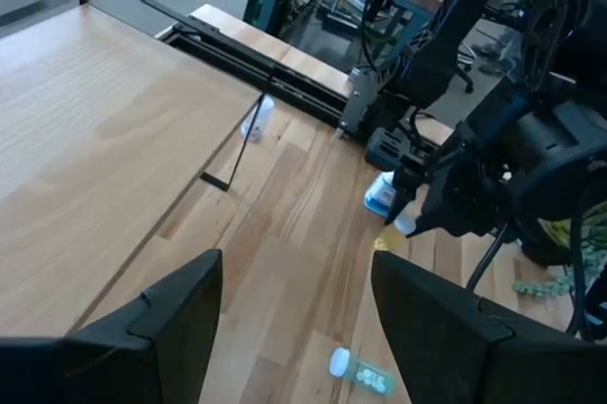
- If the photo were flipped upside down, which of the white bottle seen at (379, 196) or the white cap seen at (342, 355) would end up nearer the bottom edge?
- the white bottle
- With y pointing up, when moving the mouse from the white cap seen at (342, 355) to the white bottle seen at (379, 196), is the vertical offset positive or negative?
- positive
